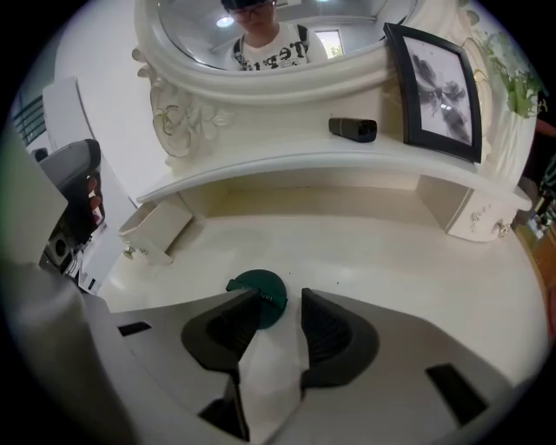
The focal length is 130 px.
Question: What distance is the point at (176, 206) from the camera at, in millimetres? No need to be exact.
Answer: Looks like 184 millimeters.

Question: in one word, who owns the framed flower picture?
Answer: unknown, can't tell from a photo

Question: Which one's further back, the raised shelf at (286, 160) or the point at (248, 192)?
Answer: The point at (248, 192) lies farther out.

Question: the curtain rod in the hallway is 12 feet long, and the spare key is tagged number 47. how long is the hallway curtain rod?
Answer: 12 feet

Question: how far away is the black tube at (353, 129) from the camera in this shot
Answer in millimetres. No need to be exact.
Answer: 97 millimeters from the camera.

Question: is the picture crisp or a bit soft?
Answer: it's a bit soft and hazy, with dark corners from the wide lens.

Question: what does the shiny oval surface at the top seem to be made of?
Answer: mirrored glass

